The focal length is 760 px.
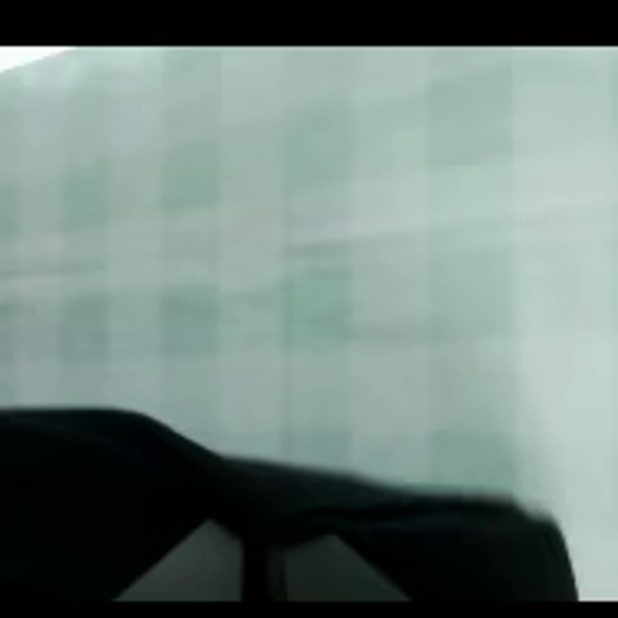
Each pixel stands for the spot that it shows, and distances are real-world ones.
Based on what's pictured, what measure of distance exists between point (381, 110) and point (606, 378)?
0.563ft

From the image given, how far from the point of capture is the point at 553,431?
0.340 m

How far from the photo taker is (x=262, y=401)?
1.336ft

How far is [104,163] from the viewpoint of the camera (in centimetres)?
47.5

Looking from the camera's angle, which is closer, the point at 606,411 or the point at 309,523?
the point at 309,523

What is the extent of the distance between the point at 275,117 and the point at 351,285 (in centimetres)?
10.8

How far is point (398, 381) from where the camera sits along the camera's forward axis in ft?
1.232

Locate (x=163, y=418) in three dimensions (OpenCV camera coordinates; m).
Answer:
(-0.085, 0.064, 0.435)

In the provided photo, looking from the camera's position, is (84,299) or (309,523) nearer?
(309,523)

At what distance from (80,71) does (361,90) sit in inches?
7.90

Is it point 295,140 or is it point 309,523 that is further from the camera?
point 295,140

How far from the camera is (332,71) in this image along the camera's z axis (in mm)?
416

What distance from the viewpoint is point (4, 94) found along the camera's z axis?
52.4 cm

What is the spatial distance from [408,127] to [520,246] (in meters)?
0.084

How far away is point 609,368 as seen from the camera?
334mm

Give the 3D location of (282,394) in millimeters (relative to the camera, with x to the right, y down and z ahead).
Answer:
(-14, 46, 402)

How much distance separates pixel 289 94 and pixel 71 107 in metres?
0.160

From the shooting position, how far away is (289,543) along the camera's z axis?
15.6cm

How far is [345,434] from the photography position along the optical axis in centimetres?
38.4

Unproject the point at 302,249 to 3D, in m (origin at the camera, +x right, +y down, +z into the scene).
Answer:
(-0.004, -0.032, 0.408)

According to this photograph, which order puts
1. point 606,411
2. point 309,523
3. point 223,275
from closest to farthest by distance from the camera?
point 309,523 < point 606,411 < point 223,275

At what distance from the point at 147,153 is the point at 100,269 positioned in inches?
3.00

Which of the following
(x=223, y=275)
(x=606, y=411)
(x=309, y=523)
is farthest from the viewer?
(x=223, y=275)
